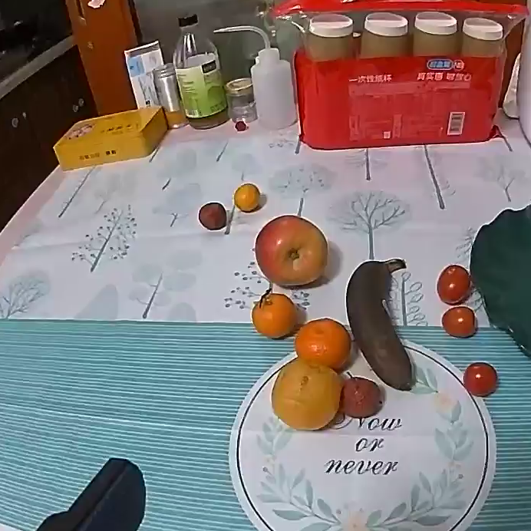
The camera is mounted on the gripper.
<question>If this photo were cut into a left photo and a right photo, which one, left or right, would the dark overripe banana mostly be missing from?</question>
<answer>left</answer>
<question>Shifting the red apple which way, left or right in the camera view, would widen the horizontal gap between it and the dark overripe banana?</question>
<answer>left</answer>
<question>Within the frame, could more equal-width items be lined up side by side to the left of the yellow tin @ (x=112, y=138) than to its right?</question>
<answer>no</answer>
